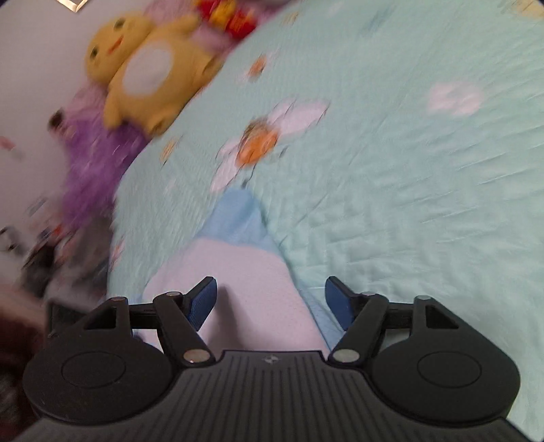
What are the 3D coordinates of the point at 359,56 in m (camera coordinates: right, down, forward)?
(0.127, -0.248, 0.305)

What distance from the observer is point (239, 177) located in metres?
0.349

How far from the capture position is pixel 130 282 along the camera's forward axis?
1.545 feet

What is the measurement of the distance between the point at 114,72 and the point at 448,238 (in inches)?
45.91

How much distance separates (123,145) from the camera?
96.5 cm

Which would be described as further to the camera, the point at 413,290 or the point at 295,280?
the point at 295,280

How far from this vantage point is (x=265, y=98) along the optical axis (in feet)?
1.474

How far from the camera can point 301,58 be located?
447 mm

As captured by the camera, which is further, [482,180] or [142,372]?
[482,180]

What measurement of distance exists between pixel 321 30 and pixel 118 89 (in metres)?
0.833

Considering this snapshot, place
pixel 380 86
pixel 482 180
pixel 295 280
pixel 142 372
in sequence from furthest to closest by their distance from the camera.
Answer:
pixel 380 86 > pixel 295 280 > pixel 482 180 > pixel 142 372

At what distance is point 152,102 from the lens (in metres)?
0.818

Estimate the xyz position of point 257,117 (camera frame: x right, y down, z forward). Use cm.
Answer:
(-3.0, -18.6, 42.1)

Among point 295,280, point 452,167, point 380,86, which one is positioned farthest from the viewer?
point 380,86

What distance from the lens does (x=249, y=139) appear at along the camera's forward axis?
0.396m

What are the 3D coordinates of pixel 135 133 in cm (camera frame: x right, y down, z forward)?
(-61.1, -39.7, 95.4)

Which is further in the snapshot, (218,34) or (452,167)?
(218,34)

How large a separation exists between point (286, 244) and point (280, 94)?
313mm

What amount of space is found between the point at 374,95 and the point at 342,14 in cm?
43.1

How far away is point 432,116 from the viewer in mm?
179

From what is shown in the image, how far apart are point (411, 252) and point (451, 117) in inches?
4.98

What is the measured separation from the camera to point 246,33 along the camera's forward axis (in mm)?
997

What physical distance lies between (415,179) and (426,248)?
0.187ft
